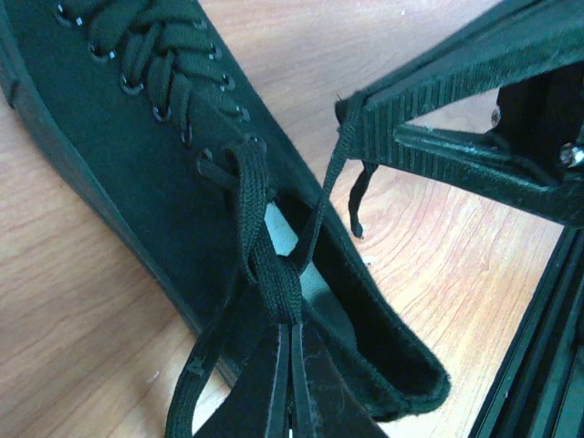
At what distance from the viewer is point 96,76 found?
0.422ft

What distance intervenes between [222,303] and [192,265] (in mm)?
18

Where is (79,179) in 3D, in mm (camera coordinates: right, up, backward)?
(-76, 15, -130)

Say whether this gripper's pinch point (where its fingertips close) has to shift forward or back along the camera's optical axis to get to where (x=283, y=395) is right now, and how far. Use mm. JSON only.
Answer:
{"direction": "back", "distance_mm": 32}

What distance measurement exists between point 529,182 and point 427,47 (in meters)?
0.268

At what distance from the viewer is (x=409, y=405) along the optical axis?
105 millimetres

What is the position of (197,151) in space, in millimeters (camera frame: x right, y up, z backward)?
(-31, 24, -121)

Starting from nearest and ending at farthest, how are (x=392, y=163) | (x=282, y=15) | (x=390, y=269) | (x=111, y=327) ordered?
(x=392, y=163), (x=111, y=327), (x=390, y=269), (x=282, y=15)

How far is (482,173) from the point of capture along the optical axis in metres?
0.108

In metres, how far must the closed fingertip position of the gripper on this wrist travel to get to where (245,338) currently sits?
0.030

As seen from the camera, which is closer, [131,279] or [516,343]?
[131,279]

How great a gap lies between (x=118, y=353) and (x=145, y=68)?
0.350 ft

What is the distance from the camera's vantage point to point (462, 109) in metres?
0.318

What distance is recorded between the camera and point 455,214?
26.4 cm

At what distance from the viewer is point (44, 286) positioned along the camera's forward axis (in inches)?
5.14

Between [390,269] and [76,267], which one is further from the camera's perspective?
[390,269]

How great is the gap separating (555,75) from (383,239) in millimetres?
133

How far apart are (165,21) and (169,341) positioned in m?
0.125

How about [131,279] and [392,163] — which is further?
[131,279]

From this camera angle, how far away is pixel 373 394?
108 millimetres

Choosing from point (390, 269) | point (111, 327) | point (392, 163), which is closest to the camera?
point (392, 163)

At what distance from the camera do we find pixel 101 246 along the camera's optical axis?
14.4cm

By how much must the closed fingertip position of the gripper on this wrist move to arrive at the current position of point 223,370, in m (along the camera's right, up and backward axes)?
(-0.026, -0.024, -0.044)

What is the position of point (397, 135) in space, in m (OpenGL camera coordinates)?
(0.033, 0.026, -0.110)

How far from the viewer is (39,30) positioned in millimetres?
126

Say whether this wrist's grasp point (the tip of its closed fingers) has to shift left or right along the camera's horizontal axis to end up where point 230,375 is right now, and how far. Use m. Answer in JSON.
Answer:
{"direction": "left", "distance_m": 0.023}

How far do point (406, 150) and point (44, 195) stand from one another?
137 mm
